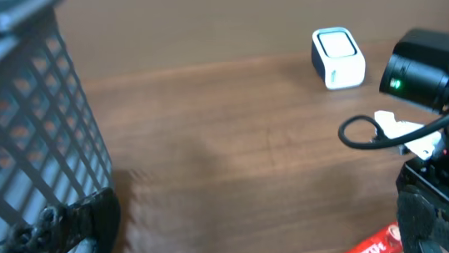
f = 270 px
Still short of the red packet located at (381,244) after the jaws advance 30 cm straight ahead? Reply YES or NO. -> NO
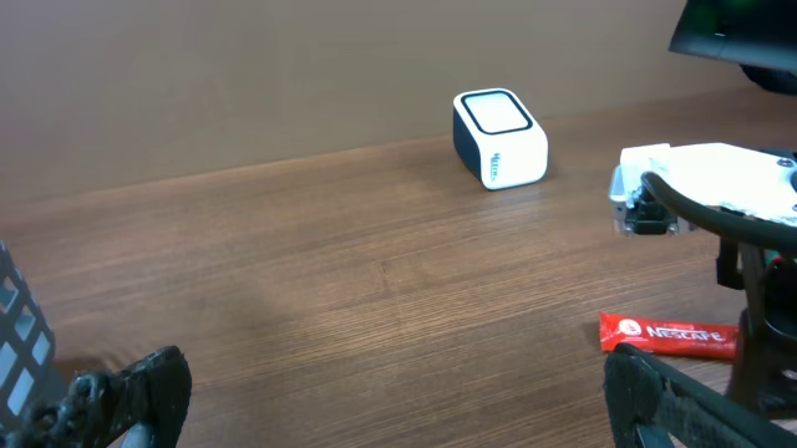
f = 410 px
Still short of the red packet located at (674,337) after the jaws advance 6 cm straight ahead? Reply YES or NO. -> YES
